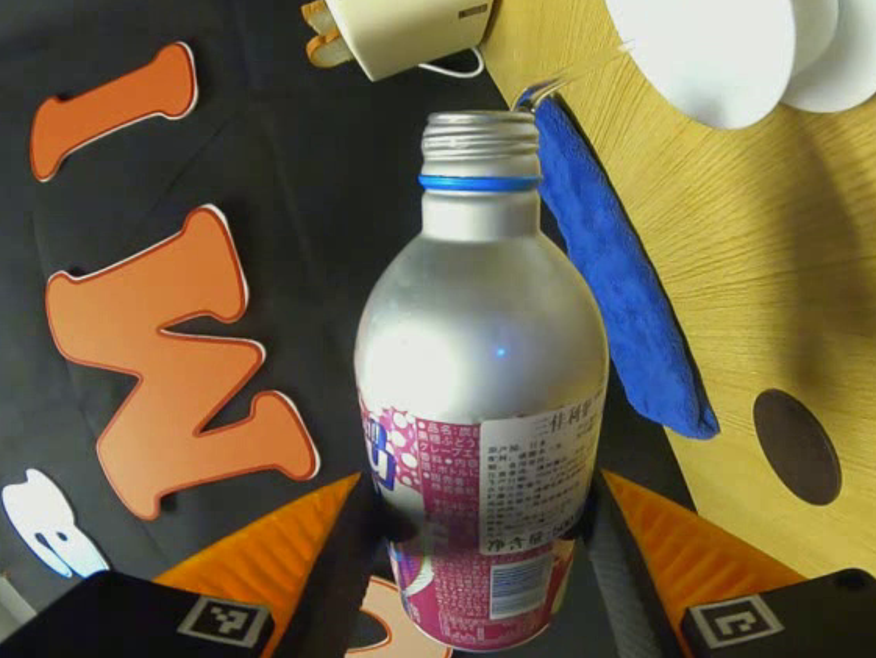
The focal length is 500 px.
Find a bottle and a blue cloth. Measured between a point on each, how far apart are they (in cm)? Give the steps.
Bottle: pixel (483, 325), depth ≈ 9.1 cm
Blue cloth: pixel (642, 330), depth ≈ 40.5 cm
Gap in the image plane ≈ 14.6 cm
Depth gap = 40.5 - 9.1 = 31.4 cm
Straight-line distance = sqrt(gap in the image plane^2 + depth gap^2) = sqrt(14.6^2 + 31.4^2) = 34.6 cm
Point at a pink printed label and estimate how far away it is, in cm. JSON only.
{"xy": [483, 482], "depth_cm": 9.6}
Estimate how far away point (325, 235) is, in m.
0.565
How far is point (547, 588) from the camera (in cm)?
11.6
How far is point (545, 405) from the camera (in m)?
0.093
